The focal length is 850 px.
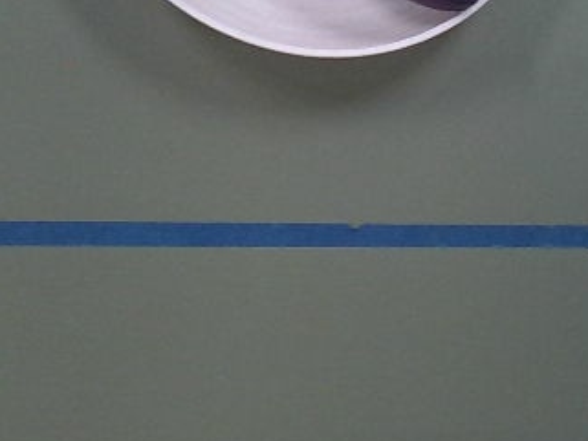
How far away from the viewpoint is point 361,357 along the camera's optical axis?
356 mm

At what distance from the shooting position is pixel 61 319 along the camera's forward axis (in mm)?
350

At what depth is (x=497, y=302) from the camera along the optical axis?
14.23 inches

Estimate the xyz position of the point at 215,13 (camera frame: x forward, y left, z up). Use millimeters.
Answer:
(348, 32, 84)

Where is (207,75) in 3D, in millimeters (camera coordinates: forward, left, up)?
(364, 36, 61)

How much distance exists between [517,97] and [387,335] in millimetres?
121

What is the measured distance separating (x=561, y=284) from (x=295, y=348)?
0.119 m

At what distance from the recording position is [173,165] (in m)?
0.359

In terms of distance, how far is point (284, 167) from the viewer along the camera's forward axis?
1.188 feet

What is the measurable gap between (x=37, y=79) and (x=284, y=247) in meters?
0.122

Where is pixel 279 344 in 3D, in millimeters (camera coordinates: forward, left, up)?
(354, 6, -51)

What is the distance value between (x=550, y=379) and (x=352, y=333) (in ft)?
0.290

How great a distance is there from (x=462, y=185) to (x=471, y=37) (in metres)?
0.067

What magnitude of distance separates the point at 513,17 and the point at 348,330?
0.521ft

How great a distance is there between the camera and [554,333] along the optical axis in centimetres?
36.1

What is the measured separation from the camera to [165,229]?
356mm

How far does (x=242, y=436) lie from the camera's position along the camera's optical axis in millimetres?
349

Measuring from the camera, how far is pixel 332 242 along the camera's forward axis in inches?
14.17
